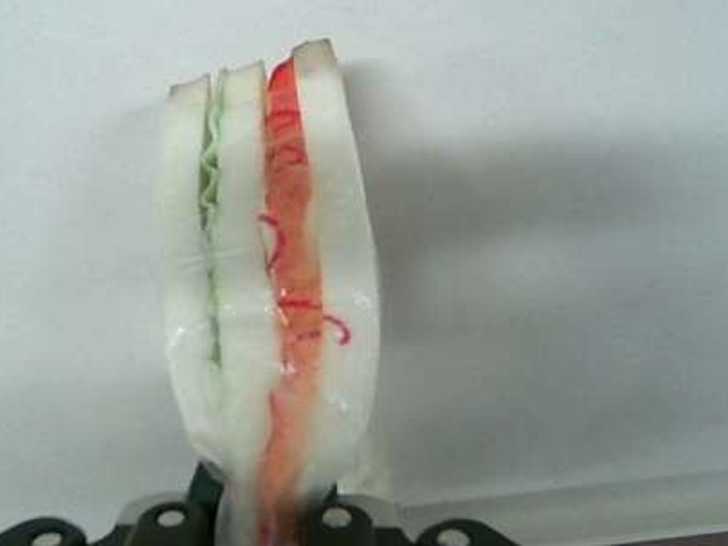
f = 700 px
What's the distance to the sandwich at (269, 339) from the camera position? About 5.8 in.
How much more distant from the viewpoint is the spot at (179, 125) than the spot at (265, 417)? About 1.5 in.
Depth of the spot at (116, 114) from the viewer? About 8.7 in.
